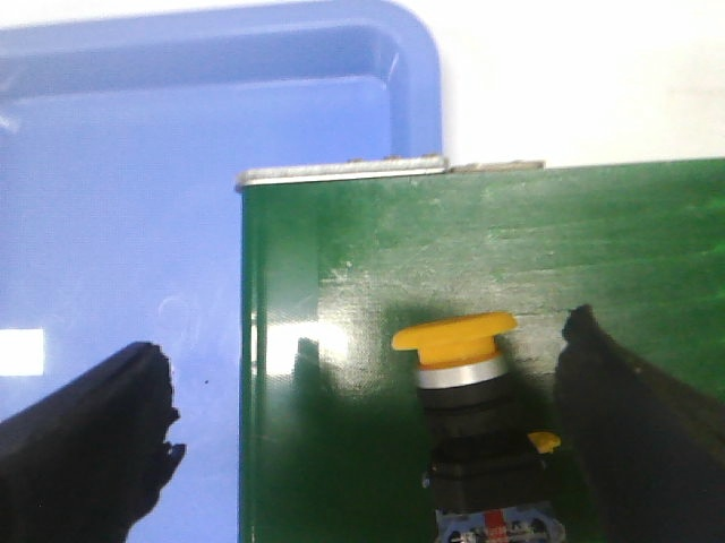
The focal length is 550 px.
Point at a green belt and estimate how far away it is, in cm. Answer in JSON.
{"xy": [634, 250], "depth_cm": 19.1}
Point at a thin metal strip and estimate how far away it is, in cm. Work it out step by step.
Location: (341, 170)
Opposite edges: (237, 181), (447, 162)
Size in the image = sqrt((447 - 237)^2 + (181 - 162)^2) = 211 px
Actual size ≈ 8.0 cm
Depth = focal length * actual size / size in the image = 550 * 8.0 / 211 = 20.9 cm
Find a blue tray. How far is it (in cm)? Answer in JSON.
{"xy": [137, 204], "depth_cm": 28.5}
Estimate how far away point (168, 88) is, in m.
0.286
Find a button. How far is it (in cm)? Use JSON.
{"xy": [459, 390], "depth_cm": 17.4}
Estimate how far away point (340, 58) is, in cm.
26.6
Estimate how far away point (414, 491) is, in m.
0.187
